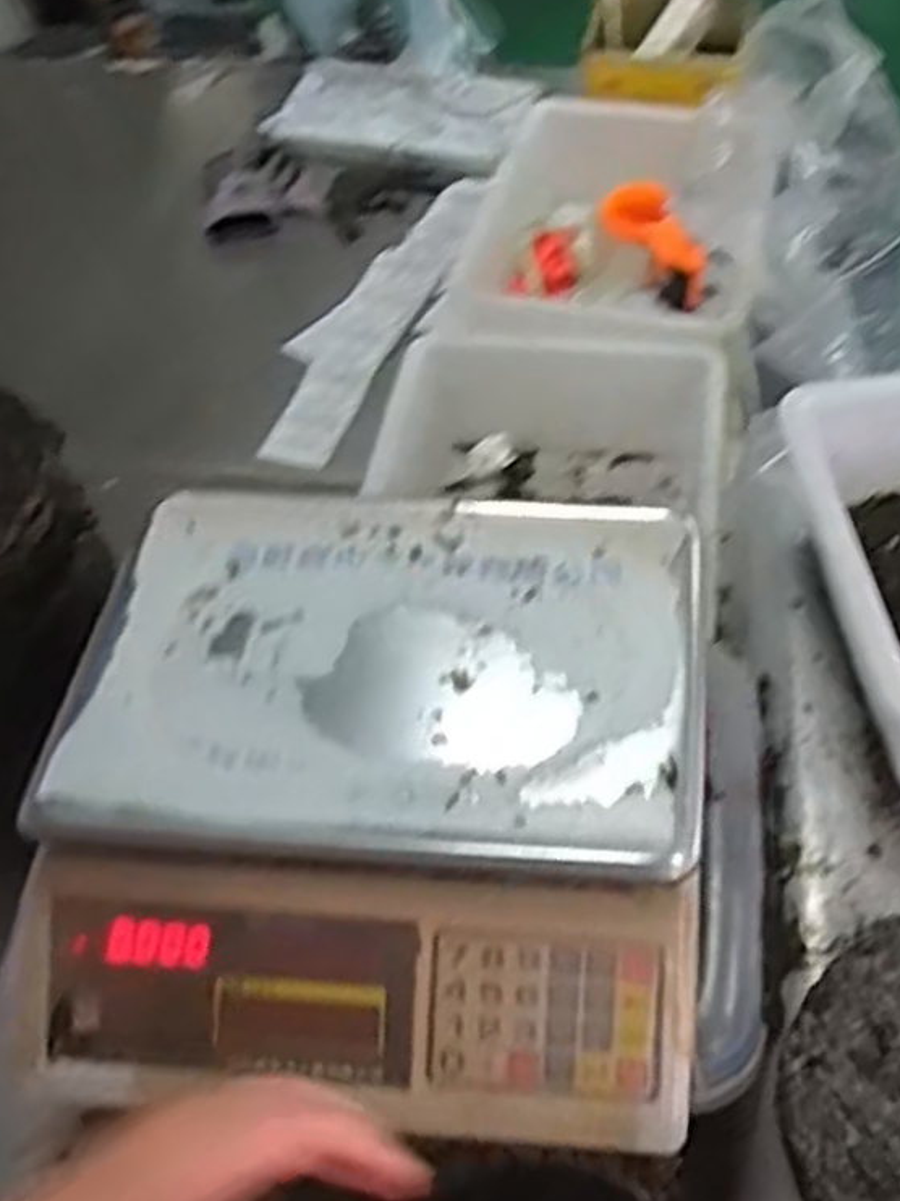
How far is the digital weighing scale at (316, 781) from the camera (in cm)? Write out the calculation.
Edges: (17, 824), (701, 820)
Actual span ≈ 35.9 cm
Span in the image = √((701 − 17)² + (824 − 820)²) = 684 px
Focal length ≈ 1180 px
Depth = focal length × actual span ÷ span in the image = 1180 × 35.9 ÷ 684 = 61.9 cm
